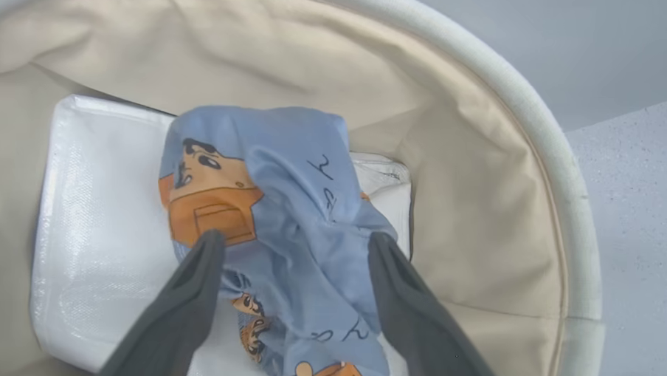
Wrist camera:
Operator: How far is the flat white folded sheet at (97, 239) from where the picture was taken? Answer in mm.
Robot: About 244mm
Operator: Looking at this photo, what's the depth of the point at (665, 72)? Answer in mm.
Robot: About 206mm
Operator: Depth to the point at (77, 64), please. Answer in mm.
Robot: About 183mm
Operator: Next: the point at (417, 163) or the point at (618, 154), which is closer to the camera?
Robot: The point at (417, 163)
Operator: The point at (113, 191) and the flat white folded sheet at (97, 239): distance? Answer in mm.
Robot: About 36mm
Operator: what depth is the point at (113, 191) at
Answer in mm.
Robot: About 245mm
